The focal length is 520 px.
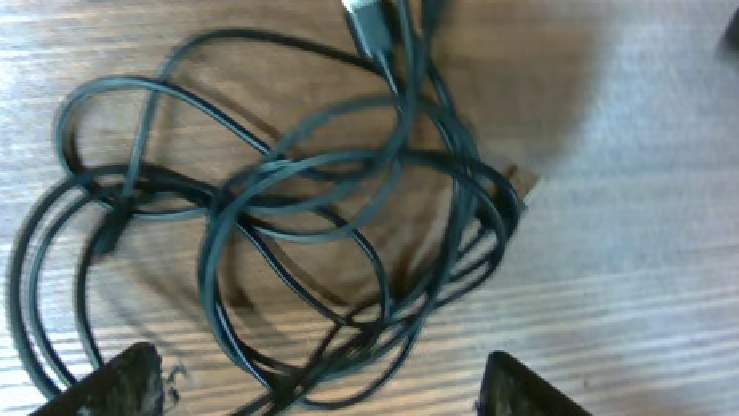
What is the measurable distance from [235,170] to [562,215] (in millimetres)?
140

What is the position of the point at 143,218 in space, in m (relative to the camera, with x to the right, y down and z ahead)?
(-0.083, 0.004, 0.184)

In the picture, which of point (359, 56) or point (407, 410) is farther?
point (407, 410)

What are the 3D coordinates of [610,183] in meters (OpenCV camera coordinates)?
(0.104, -0.011, 0.232)

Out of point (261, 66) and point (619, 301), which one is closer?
point (261, 66)

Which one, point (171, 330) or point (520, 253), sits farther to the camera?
point (520, 253)

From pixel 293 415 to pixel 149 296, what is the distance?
0.272 feet

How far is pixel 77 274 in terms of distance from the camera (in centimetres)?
18.4

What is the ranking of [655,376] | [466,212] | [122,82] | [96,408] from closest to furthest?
[96,408] → [122,82] → [466,212] → [655,376]

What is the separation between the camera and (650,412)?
283 mm

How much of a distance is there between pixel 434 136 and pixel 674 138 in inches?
4.36

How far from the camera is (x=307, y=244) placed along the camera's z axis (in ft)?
0.668

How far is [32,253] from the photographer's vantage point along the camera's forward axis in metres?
0.178

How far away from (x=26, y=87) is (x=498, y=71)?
16.9 centimetres

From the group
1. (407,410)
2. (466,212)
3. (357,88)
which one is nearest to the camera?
(357,88)

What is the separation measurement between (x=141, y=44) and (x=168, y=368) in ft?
0.414

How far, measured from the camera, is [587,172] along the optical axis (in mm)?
227

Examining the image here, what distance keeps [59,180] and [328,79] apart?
0.333 feet

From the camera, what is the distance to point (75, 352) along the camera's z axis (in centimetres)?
19.3

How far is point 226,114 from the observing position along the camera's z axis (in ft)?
0.590

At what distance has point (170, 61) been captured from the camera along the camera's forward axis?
0.171 meters

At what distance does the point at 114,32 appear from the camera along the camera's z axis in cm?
16.3

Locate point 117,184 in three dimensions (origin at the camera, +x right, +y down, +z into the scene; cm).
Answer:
(-9.0, -0.8, 17.8)
